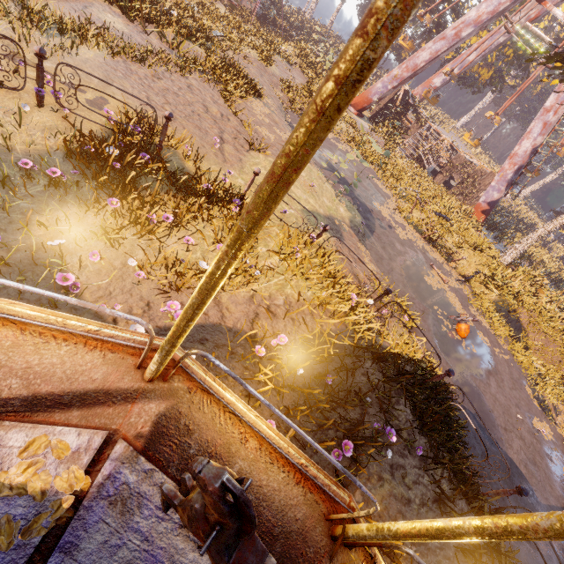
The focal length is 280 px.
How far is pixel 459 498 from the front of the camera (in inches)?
176

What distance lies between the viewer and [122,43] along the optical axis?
27.3 ft

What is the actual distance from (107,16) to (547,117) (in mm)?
26801

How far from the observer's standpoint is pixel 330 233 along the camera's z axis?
8844 millimetres

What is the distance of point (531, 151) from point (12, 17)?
28.6m

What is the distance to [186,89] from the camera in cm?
885

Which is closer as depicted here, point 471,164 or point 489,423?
point 489,423

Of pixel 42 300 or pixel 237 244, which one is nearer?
pixel 237 244

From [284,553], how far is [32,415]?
1975 millimetres

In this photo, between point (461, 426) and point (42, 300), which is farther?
point (461, 426)

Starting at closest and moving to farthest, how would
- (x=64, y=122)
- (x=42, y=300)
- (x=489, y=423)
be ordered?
(x=42, y=300) < (x=64, y=122) < (x=489, y=423)

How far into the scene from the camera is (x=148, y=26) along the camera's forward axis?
10.3 metres

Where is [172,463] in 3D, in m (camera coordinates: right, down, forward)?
(-0.78, 1.30, 2.01)

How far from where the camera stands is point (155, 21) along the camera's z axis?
10.4m

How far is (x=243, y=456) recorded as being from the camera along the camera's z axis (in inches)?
87.0

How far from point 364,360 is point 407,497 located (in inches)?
76.5

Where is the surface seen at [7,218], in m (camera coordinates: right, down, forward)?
(-3.75, -0.86, 3.85)

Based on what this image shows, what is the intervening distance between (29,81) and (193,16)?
40.6 feet

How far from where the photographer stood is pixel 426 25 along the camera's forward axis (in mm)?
26078

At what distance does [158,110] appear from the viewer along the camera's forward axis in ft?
24.0

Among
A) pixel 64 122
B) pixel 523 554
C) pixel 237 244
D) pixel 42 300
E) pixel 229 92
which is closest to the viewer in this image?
pixel 237 244

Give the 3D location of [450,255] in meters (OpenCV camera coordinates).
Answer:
(8.99, -1.43, 15.02)

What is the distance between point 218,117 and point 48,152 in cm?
571
